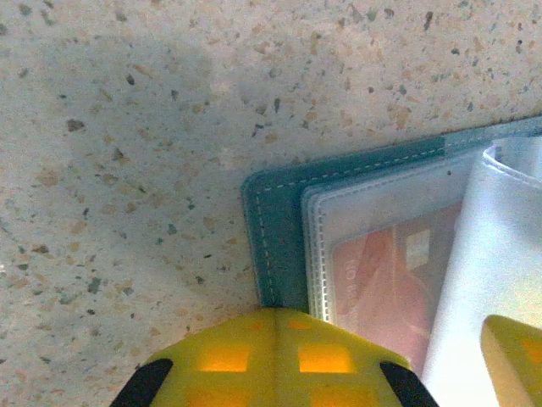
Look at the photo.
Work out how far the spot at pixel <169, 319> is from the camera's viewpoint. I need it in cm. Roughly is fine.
About 8cm from the camera.
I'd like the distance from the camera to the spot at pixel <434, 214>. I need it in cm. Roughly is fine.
Approximately 9cm.
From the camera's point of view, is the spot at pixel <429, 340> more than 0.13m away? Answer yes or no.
no
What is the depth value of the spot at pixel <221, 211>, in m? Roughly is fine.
0.08m, roughly.
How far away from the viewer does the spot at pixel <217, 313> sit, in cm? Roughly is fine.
Somewhere near 9cm.
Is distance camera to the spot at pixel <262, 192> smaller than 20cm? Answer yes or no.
yes
